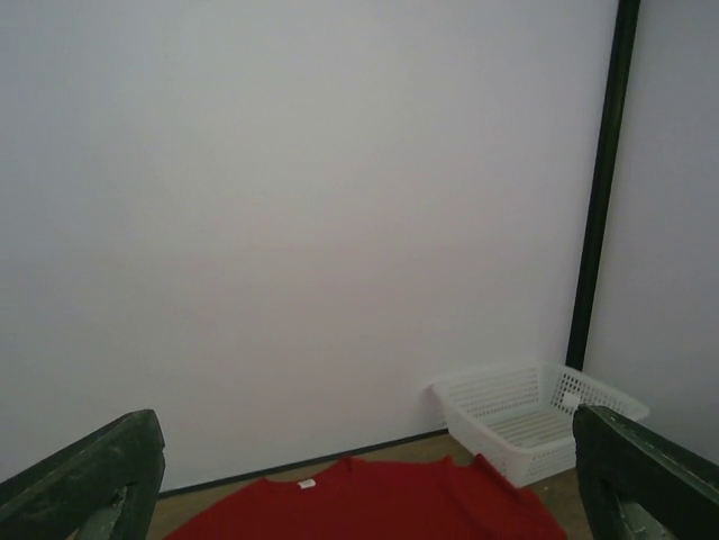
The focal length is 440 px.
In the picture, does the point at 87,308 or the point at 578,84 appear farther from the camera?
the point at 578,84

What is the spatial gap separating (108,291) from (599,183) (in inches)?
38.99

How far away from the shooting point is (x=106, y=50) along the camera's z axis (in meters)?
0.584

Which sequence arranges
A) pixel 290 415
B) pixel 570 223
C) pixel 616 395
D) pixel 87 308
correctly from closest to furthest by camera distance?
pixel 87 308, pixel 290 415, pixel 616 395, pixel 570 223

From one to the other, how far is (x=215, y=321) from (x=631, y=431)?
716 mm

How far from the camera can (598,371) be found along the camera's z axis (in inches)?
41.07

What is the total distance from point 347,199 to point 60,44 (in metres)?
0.451

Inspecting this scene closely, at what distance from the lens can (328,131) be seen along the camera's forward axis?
0.727 m

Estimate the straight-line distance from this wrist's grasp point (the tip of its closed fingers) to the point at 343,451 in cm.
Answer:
85.8

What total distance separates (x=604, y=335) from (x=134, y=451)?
1124 mm

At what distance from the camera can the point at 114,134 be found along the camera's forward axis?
61.0 cm

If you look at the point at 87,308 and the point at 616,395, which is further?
the point at 616,395

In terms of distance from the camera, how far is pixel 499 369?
3.275ft

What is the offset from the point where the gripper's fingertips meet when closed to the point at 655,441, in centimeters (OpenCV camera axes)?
(4.8, -0.7, -2.3)

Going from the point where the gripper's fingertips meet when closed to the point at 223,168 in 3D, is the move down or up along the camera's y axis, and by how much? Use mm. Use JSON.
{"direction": "up", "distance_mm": 197}

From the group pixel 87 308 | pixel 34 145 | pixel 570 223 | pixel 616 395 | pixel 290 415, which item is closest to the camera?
pixel 34 145

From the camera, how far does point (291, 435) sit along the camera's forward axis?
83.3 cm

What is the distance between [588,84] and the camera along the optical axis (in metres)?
0.917

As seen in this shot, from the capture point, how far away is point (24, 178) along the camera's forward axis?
0.583 metres

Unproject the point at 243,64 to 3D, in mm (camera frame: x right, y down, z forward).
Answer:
(-181, -312, 653)

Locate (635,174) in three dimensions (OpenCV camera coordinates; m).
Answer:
(0.577, -0.210, 0.927)

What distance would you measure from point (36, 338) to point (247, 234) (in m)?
0.337

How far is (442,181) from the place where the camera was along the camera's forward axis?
2.736 feet

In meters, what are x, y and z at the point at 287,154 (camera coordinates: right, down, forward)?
(-0.124, -0.192, 0.710)

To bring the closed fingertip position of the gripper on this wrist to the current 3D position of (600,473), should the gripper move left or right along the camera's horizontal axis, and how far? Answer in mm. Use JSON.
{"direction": "right", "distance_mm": 45}

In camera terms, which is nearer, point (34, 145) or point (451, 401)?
point (34, 145)

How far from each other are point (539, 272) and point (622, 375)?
0.977ft
